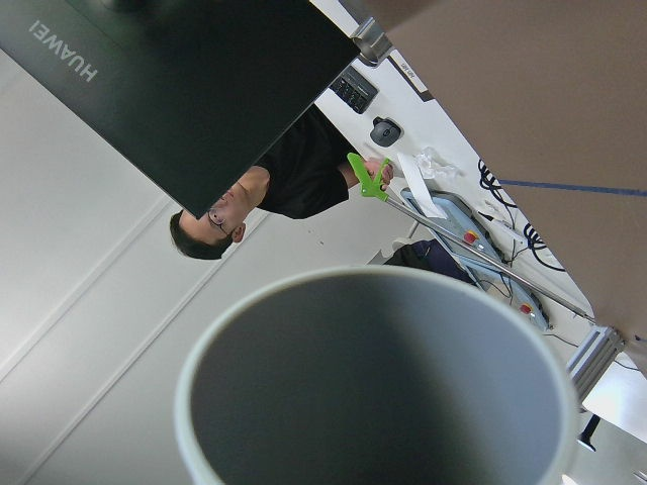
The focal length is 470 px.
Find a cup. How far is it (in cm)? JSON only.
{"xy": [367, 374], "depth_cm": 14.1}
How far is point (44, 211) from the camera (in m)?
2.177
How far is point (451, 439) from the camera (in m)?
0.140
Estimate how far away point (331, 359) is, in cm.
13.7
